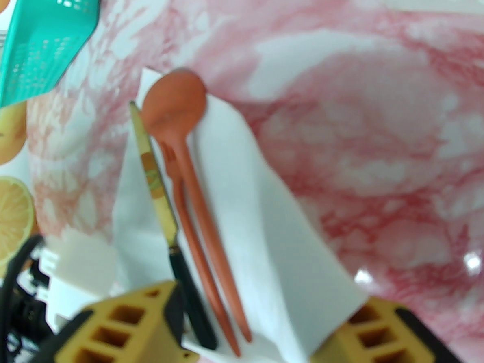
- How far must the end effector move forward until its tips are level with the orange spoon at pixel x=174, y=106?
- 0.083 m ahead.
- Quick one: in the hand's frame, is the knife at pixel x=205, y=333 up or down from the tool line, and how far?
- For the arm to point straight at the knife at pixel x=205, y=333, its up/down shift in the end effector's frame is 0.094 m down.
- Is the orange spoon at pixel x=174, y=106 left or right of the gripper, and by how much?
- Roughly 0.040 m to the left for the orange spoon at pixel x=174, y=106.
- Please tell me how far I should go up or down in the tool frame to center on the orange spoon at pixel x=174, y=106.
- Nudge it 0.047 m up.
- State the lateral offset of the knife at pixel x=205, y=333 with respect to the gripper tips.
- Maybe 0.030 m to the left.
